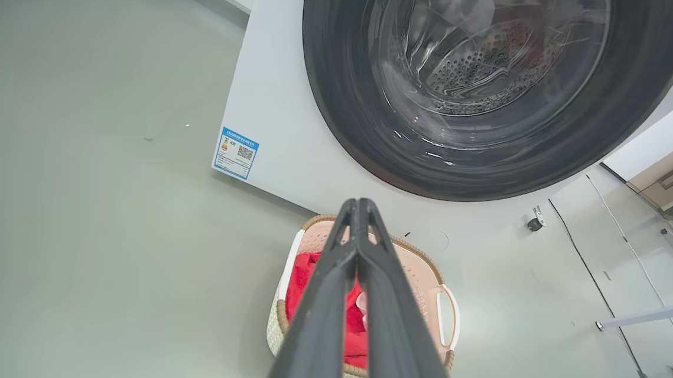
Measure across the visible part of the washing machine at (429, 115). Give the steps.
Real size ~ 66.9 cm
Endpoints: (224, 115), (663, 115)
Size in pixels = 663 - 224 = 439 px
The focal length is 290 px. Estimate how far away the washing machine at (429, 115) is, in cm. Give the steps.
Distance = focal length * real size / size in pixels = 290 * 66.9 / 439 = 44.2 cm
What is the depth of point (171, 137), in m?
0.60
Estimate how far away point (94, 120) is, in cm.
53.4
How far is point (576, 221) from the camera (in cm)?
160.7
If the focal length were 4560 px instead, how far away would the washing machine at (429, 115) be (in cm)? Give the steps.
Distance = focal length * real size / size in pixels = 4560 * 66.9 / 439 = 694.9 cm
